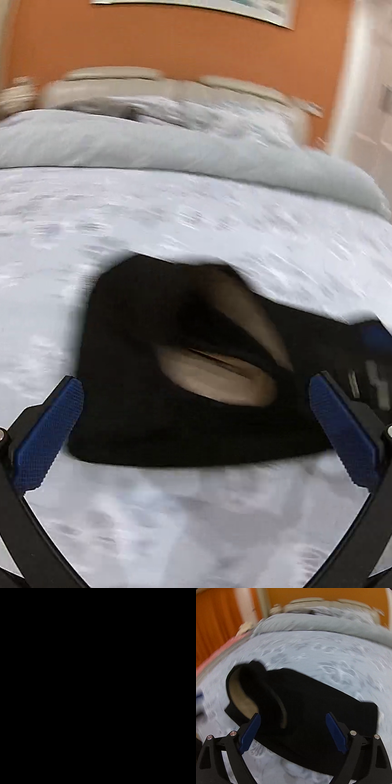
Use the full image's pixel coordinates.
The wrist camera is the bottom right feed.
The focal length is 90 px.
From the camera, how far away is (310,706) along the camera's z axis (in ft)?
0.710

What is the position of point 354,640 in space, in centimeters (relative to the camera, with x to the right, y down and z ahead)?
(43.5, -33.5, 51.6)

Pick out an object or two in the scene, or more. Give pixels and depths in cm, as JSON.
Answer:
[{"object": "pants", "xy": [315, 708], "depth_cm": 21.0}]

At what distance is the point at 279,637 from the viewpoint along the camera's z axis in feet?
2.325

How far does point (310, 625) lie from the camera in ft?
2.423

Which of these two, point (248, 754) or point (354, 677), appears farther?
point (354, 677)

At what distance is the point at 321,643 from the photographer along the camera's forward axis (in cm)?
49.8

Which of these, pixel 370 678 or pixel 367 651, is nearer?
pixel 370 678

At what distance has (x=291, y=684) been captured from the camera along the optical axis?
27.7 cm

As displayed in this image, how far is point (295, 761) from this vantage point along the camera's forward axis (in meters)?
0.136

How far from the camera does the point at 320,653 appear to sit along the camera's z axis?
40.7cm

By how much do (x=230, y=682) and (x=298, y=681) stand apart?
0.187m

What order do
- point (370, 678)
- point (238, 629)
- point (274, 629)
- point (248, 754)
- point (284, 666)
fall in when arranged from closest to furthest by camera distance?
point (248, 754), point (370, 678), point (284, 666), point (274, 629), point (238, 629)

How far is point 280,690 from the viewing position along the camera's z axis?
26.7cm

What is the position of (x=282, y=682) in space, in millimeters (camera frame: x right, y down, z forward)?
(-34, -11, 288)

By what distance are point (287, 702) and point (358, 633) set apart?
0.794 m

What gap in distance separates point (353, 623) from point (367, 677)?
24.69 inches

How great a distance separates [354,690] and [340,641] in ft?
1.411
